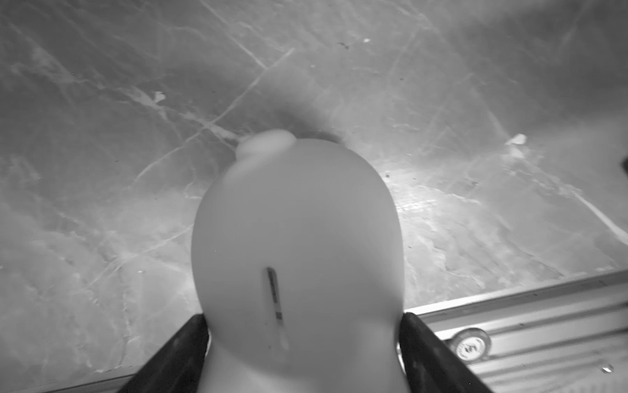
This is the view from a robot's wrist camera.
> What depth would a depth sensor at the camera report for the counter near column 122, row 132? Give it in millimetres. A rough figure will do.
152 mm
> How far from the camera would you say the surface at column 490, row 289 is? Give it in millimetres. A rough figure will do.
211 mm
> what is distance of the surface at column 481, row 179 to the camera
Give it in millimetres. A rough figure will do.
181 mm
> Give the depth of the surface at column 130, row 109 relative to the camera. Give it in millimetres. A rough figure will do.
148 mm
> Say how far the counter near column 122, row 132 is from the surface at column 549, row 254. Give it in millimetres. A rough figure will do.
340 mm
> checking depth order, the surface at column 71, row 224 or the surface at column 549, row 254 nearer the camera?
the surface at column 71, row 224
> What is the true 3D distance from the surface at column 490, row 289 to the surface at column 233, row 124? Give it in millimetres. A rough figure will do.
247 mm
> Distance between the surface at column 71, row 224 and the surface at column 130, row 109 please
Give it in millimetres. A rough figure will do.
95 mm
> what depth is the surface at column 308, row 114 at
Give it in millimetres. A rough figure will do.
158 mm
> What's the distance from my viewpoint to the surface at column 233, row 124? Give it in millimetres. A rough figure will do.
156 mm
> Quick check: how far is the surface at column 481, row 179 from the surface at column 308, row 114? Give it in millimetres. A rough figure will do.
137 mm
